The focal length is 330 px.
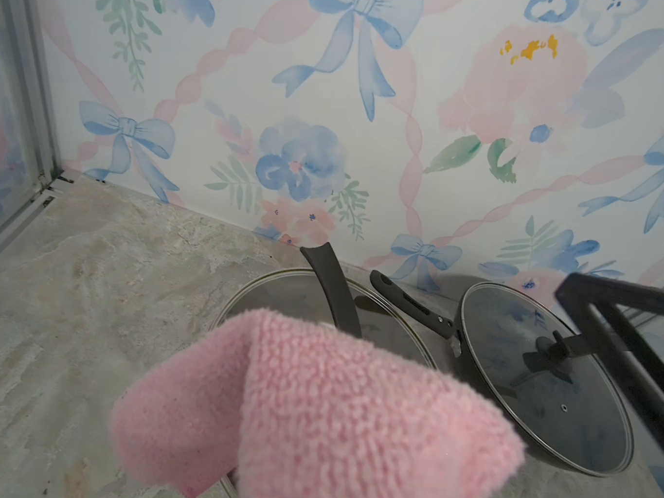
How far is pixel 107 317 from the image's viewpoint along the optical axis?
0.39m

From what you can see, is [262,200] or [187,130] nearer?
[187,130]

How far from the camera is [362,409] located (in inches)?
2.23

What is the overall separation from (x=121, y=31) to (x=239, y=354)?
52.1 centimetres

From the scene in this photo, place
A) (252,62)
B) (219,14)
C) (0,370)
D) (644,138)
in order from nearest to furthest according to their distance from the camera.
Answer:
(0,370)
(219,14)
(252,62)
(644,138)

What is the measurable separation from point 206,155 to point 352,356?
0.54m

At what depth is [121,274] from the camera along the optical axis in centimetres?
43.9

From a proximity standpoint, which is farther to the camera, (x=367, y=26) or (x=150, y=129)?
(x=150, y=129)

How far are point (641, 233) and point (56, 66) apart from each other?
1017mm

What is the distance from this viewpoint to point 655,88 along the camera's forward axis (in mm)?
496

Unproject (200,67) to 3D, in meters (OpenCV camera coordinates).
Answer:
(-0.186, -0.237, 0.449)

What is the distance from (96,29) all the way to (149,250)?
284 mm

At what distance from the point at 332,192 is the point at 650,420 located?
19.22 inches

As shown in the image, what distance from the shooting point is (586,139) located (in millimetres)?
541

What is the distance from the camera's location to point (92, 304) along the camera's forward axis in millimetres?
396

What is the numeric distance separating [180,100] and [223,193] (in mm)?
157

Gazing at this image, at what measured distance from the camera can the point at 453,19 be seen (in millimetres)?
432

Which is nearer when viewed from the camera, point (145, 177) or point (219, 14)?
point (219, 14)

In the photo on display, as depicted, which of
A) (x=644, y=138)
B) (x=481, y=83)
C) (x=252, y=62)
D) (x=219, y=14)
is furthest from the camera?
(x=644, y=138)

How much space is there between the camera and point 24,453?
0.28 metres

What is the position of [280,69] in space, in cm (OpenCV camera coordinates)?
(-7.4, -23.4, 45.6)

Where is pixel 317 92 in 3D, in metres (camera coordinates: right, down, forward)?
(-0.023, -0.212, 0.479)

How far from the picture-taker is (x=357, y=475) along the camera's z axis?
5.1cm
